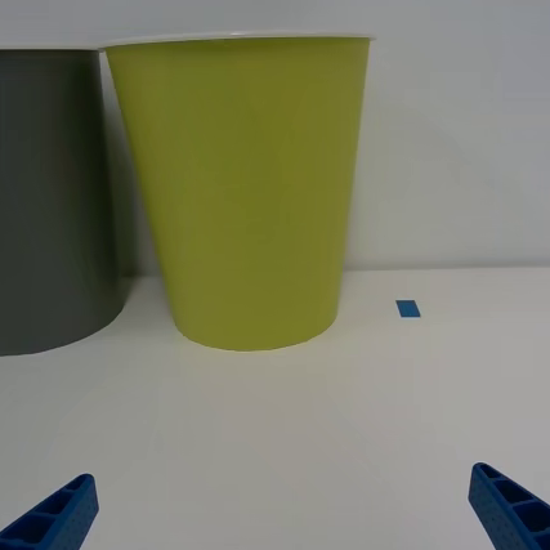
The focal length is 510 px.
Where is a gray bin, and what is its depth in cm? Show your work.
Pixel: (47, 254)
Opposite edges: (49, 50), (49, 348)
Size in the image = 348 - 50 = 298 px
Real size ≈ 22.9 cm
Distance from the camera = focal length * real size / size in the image = 510 * 22.9 / 298 = 39.2 cm
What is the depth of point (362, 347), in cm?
43.0
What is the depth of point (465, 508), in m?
0.272
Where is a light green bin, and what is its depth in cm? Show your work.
Pixel: (246, 179)
Opposite edges: (238, 36), (238, 349)
Size in the image = 349 - 36 = 313 px
Real size ≈ 22.9 cm
Distance from the camera = focal length * real size / size in the image = 510 * 22.9 / 313 = 37.3 cm
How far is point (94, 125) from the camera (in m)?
0.403
